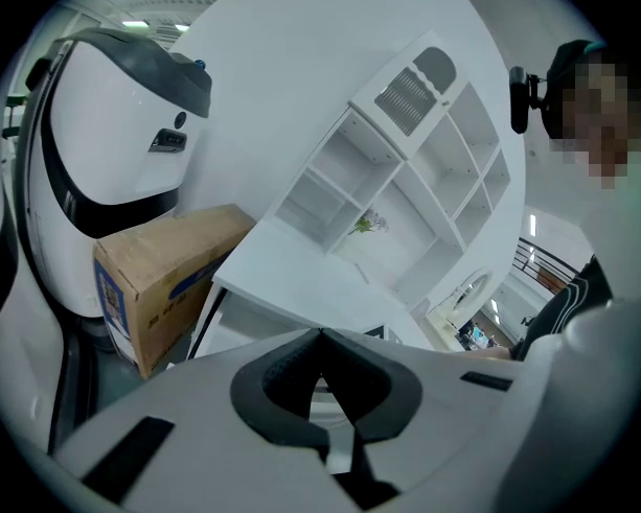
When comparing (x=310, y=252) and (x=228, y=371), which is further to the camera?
(x=310, y=252)

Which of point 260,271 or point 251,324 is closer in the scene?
point 260,271

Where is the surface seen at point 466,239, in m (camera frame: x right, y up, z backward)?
(0.928, 0.102, -0.786)

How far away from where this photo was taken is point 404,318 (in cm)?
75.2

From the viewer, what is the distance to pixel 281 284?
33.6 cm

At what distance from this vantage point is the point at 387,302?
77.0cm

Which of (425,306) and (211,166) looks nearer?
(211,166)

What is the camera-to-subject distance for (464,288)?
1.297m

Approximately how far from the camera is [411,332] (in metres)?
0.654

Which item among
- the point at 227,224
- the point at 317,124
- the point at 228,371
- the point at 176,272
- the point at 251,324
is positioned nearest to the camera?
the point at 228,371

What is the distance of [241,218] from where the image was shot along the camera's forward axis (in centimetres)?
63.8

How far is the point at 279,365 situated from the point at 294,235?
609 millimetres

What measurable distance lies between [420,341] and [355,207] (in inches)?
28.53

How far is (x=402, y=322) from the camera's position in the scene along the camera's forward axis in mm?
680

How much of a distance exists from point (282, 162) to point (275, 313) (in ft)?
2.232

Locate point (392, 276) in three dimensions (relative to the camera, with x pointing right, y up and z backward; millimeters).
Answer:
(525, -146, -1087)

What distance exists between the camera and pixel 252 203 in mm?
755

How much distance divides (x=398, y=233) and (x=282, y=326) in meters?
0.858

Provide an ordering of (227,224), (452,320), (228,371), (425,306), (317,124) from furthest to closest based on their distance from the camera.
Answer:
(452,320) > (425,306) > (317,124) > (227,224) > (228,371)

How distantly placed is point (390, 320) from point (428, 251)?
2.361 feet

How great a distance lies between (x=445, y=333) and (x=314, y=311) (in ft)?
5.872

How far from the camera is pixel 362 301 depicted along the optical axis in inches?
22.30

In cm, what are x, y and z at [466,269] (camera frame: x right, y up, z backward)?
(148.3, -13.5, -126.2)
